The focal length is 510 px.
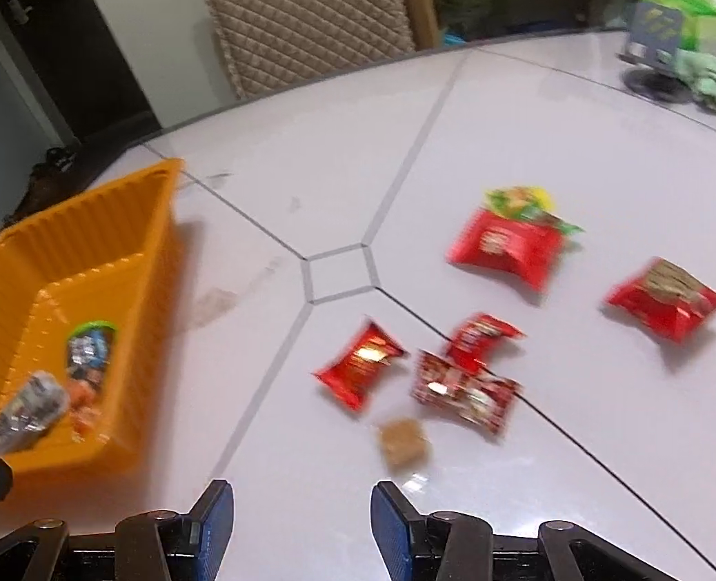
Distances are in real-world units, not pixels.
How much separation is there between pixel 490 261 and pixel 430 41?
0.888 meters

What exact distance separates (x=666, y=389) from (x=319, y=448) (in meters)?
0.196

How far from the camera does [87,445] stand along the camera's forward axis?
213 mm

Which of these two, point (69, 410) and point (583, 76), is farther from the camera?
point (583, 76)

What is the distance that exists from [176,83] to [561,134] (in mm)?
1272

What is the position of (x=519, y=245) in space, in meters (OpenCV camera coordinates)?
(0.098, -0.029, 0.303)

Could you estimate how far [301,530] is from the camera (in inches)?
9.21

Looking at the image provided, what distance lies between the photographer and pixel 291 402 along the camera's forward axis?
29.1cm

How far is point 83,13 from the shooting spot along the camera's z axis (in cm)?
235.3

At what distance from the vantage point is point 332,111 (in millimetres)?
544

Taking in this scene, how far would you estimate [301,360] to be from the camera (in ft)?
1.019

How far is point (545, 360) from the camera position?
0.898 feet

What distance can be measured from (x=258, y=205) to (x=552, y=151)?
0.849ft

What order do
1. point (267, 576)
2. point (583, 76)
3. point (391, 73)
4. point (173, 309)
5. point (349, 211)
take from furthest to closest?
point (391, 73) → point (583, 76) → point (349, 211) → point (173, 309) → point (267, 576)

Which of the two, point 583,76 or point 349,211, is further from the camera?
point 583,76

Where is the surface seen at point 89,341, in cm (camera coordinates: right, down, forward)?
(-19.4, 3.3, 33.6)

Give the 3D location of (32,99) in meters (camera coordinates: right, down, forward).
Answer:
(-1.923, -1.259, 2.547)

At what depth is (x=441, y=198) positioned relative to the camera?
39.2cm

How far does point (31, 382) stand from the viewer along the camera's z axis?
0.319 meters

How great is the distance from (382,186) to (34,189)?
8.920 ft

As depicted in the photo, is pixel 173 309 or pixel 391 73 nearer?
pixel 173 309

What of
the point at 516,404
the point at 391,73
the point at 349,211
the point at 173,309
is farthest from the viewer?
the point at 391,73

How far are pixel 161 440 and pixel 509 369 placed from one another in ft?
0.694
